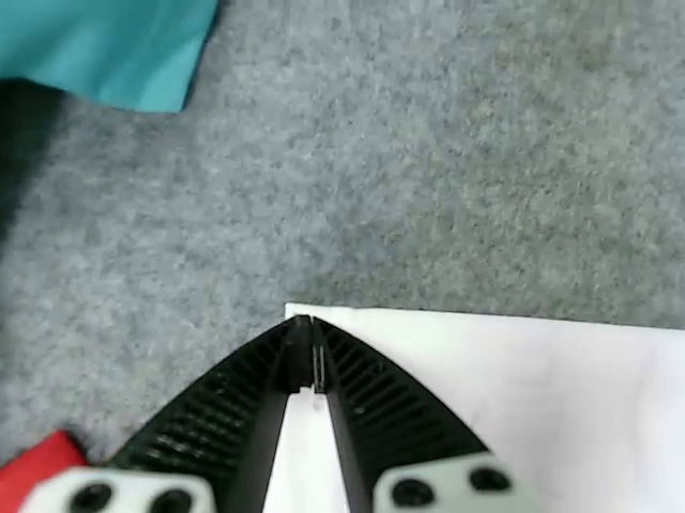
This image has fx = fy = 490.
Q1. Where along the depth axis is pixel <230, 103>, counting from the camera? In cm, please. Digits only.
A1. 12.4

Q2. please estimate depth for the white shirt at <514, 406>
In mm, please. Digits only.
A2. 132

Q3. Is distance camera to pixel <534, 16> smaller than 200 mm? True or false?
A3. true

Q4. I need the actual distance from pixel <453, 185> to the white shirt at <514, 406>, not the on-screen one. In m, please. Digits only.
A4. 0.062

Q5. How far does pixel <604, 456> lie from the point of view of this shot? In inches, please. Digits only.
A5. 5.3

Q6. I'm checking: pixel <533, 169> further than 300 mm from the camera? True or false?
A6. false

